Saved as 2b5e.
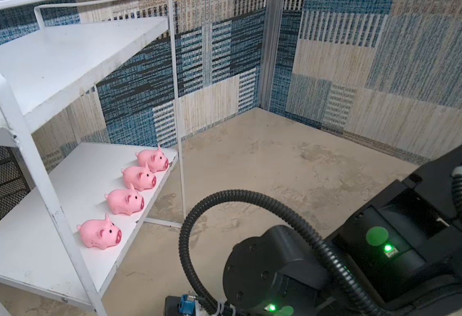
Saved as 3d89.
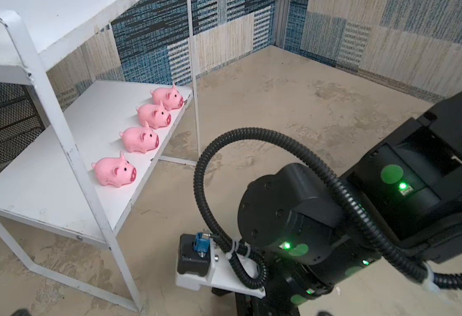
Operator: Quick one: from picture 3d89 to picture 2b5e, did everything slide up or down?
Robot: down
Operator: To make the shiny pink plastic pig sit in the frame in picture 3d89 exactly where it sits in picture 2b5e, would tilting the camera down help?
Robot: no
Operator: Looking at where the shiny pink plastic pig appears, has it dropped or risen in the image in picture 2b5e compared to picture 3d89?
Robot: dropped
